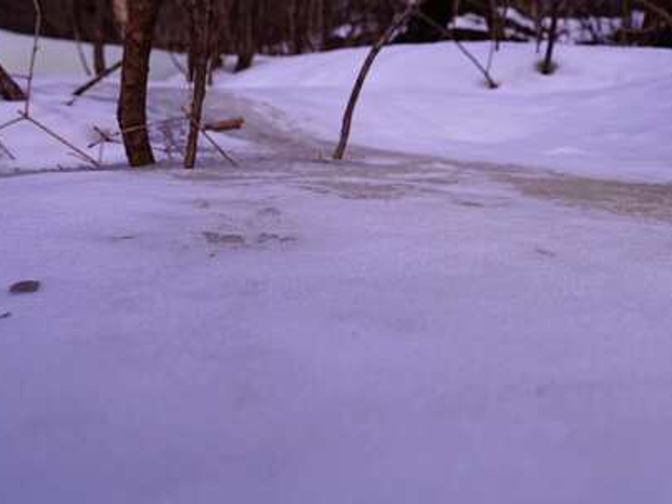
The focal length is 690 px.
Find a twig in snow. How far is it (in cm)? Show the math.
Position in the image: (93, 82)
Edge pixels: (67, 103), (121, 60)
Apparent span = √((121 − 67)² + (103 − 60)²) = 69 px
True span ≈ 28.6 cm
Distance = focal length × true span / apparent span = 690 × 28.6 / 69 = 286.0 cm
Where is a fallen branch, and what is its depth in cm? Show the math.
Position in the image: (462, 50)
Edge pixels: (417, 12), (498, 85)
Apparent span = √((498 − 417)² + (85 − 12)²) = 109 px
True span ≈ 67.2 cm
Distance = focal length × true span / apparent span = 690 × 67.2 / 109 = 425.4 cm
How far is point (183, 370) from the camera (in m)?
1.170
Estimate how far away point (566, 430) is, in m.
1.116
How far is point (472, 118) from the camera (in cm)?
363.0
